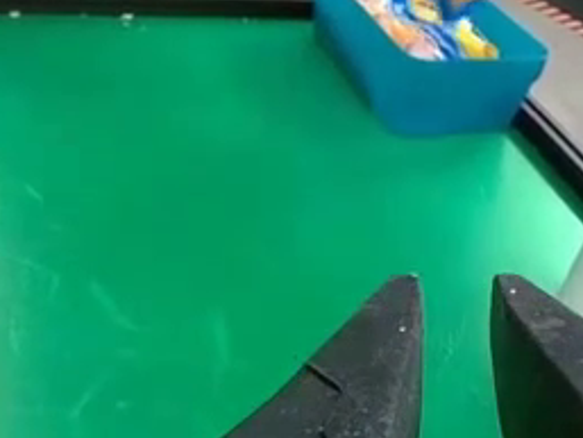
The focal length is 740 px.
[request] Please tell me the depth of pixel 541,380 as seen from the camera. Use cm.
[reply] 8.2
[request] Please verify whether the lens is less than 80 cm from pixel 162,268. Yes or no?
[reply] Yes.
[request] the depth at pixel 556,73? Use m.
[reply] 2.590
